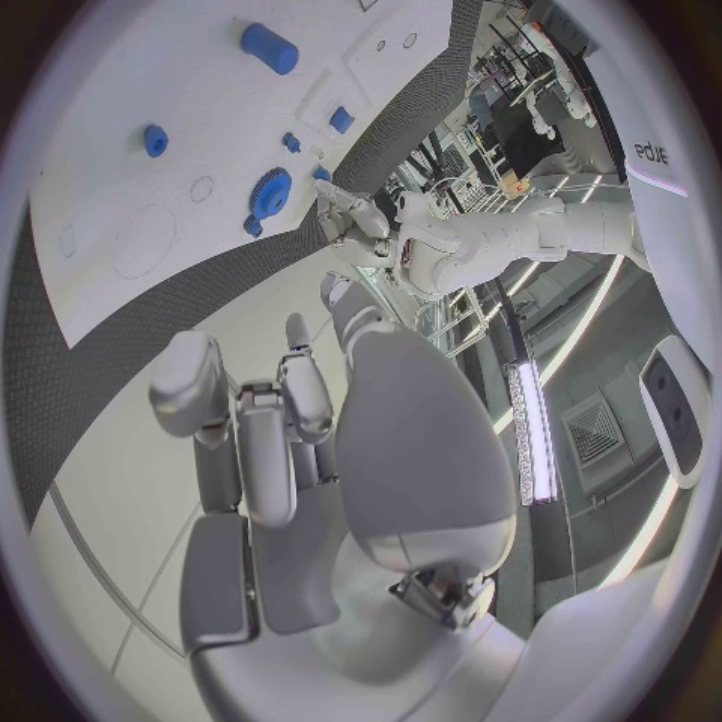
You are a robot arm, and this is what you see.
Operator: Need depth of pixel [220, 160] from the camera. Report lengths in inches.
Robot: 4.9 in.
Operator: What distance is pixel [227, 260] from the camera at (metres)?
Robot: 0.270 m.
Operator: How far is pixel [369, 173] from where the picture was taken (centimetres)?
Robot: 44.9 cm.
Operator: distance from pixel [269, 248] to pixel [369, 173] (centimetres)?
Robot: 31.0 cm.
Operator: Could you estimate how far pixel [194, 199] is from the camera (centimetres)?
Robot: 13.1 cm.
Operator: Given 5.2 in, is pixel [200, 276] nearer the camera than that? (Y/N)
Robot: N.
